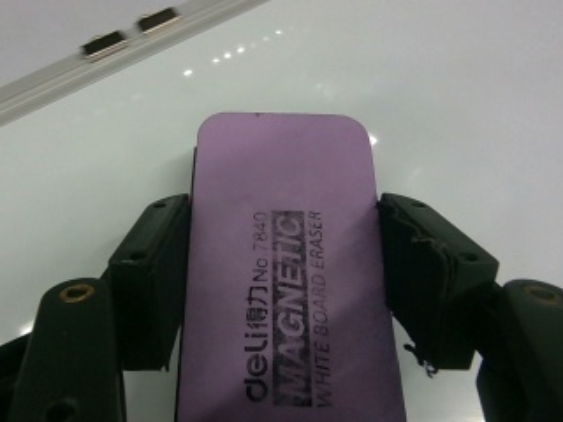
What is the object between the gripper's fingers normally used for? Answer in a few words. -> Wiping marks off a whiteboard
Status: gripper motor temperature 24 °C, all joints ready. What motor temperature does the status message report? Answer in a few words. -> 24 °C
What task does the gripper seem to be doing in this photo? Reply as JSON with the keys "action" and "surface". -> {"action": "gripping an eraser", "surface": "whiteboard"}
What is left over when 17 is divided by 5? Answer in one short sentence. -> The remainder is 2.
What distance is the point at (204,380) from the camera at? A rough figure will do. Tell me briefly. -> Estimated at 74 millimeters.
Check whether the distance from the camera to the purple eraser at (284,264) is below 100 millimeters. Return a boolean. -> true
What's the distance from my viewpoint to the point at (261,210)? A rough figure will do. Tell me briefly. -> Approximately 90 millimeters.
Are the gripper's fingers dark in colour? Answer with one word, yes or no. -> Yes
